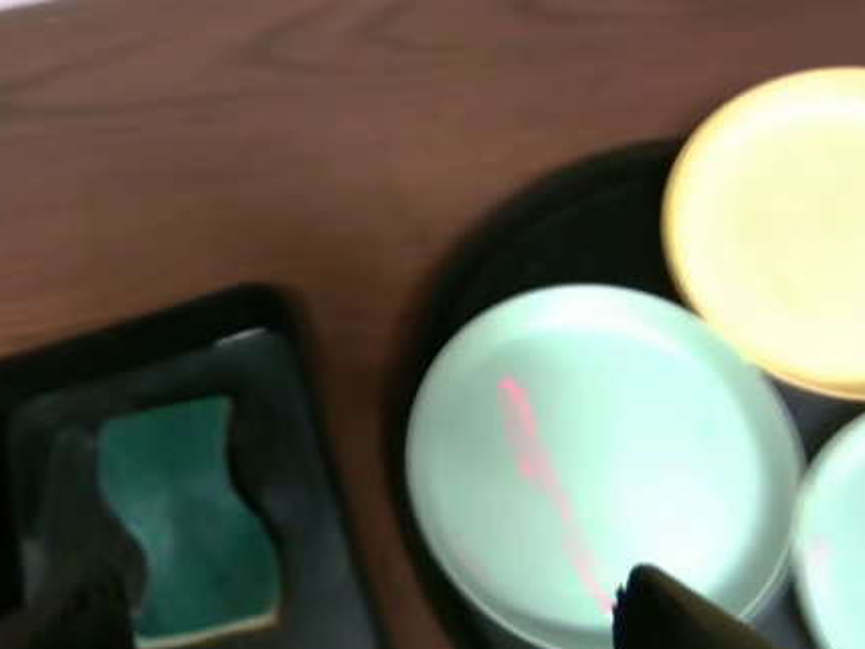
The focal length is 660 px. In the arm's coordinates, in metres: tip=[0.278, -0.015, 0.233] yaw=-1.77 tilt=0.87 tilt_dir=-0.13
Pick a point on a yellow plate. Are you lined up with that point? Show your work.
Yellow plate: pixel (841, 195)
Going straight down, the gripper lands at: (406, 632)
Error right in the picture ≈ 0.245 m
Error up in the picture ≈ 0.225 m
Picture right, in the arm's axes = (cos(yaw), sin(yaw)) = (cos(-1.77), sin(-1.77)) = (-0.198, -0.980)
Picture up, in the arm's axes = (-sin(yaw), cos(yaw)) = (0.980, -0.198)
Move = error right × picture right + error up × picture up = 0.245 × (-0.198, -0.980) + 0.225 × (0.980, -0.198) = (0.172, -0.285) m
Target = tip + move = (0.278, -0.015) + (0.172, -0.285) = (0.450, -0.300) m
Length of the move = √(0.172² + (-0.285)²) = 0.333 m
Lined up (within 0.02 m)? 0.333 ≥ 0.02, so no
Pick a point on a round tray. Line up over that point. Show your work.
Round tray: pixel (572, 233)
Going straight down, the gripper lands at: (406, 632)
Error right in the picture ≈ 0.100 m
Error up in the picture ≈ 0.217 m
Picture right, in the arm's axes = (cos(yaw), sin(yaw)) = (cos(-1.77), sin(-1.77)) = (-0.198, -0.980)
Picture up, in the arm's axes = (-sin(yaw), cos(yaw)) = (0.980, -0.198)
Move = error right × picture right + error up × picture up = 0.100 × (-0.198, -0.980) + 0.217 × (0.980, -0.198) = (0.193, -0.141) m
Target = tip + move = (0.278, -0.015) + (0.193, -0.141) = (0.471, -0.156) m
Length of the move = √(0.193² + (-0.141)²) = 0.239 m
Lined up to begin with (within 0.02 m)? 0.239 ≥ 0.02, so no
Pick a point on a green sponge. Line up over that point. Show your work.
Green sponge: pixel (213, 585)
Going straight down, the gripper lands at: (406, 632)
Error right in the picture ≈ -0.088 m
Error up in the picture ≈ 0.019 m
Picture right, in the arm's axes = (cos(yaw), sin(yaw)) = (cos(-1.77), sin(-1.77)) = (-0.198, -0.980)
Picture up, in the arm's axes = (-sin(yaw), cos(yaw)) = (0.980, -0.198)
Move = error right × picture right + error up × picture up = -0.088 × (-0.198, -0.980) + 0.019 × (0.980, -0.198) = (0.036, 0.082) m
Target = tip + move = (0.278, -0.015) + (0.036, 0.082) = (0.314, 0.067) m
Length of the move = √(0.036² + 0.082²) = 0.090 m
Lined up to begin with (within 0.02 m)? 0.090 ≥ 0.02, so no
